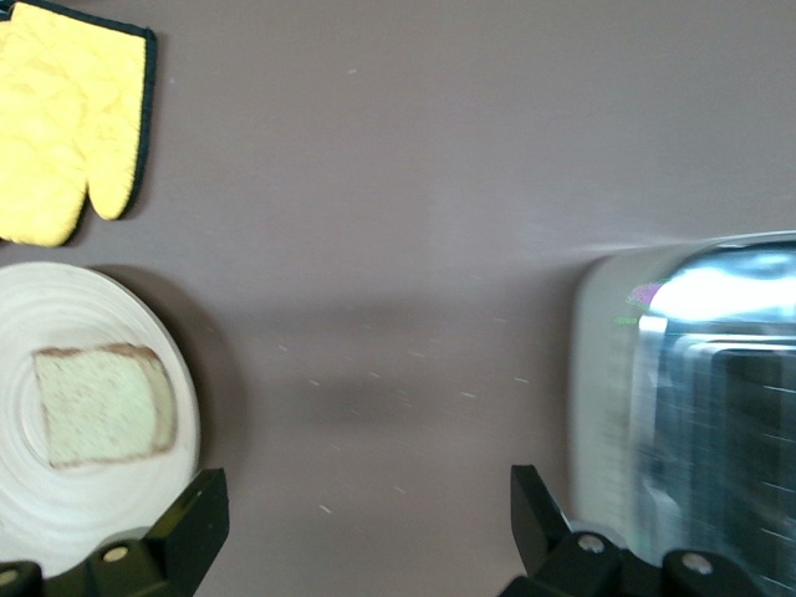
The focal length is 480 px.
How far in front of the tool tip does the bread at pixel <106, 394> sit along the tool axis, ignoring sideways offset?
about 0.287 meters
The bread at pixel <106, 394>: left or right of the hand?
left
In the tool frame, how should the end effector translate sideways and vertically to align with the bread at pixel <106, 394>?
left: 0.266 meters and down: 0.063 meters
